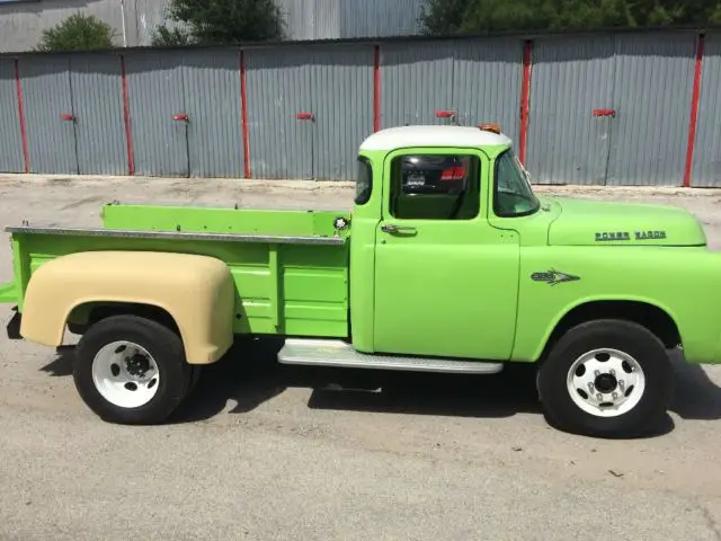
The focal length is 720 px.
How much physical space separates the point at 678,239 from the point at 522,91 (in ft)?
42.9

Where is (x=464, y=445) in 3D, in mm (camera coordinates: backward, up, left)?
(-4863, -1191, -709)

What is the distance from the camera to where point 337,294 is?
17.1 feet

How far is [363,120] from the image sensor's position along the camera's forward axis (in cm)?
1836

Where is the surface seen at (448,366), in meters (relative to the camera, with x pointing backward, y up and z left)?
(-4.96, -0.67, -0.61)

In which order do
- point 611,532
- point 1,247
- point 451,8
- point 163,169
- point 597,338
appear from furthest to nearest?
point 451,8 > point 163,169 > point 1,247 > point 597,338 > point 611,532

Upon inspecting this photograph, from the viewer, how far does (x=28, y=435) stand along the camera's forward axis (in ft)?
16.4

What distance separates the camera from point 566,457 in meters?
4.70

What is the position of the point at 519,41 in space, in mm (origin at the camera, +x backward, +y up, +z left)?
(-16984, 5445, -3786)

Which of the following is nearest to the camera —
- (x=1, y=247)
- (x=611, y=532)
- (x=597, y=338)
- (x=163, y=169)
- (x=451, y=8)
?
(x=611, y=532)

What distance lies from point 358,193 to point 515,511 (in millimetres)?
2409

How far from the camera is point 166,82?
774 inches

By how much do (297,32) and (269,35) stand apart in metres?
1.90

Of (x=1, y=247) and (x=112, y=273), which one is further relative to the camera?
(x=1, y=247)

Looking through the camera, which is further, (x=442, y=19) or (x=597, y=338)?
(x=442, y=19)

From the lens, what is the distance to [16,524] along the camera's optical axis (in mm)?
3955

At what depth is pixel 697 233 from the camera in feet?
16.4

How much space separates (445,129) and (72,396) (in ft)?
11.8

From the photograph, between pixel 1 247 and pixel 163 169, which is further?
pixel 163 169

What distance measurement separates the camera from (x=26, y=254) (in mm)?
5414

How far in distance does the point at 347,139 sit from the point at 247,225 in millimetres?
13030

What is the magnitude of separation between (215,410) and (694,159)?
1481 cm

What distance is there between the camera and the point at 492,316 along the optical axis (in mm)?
4891
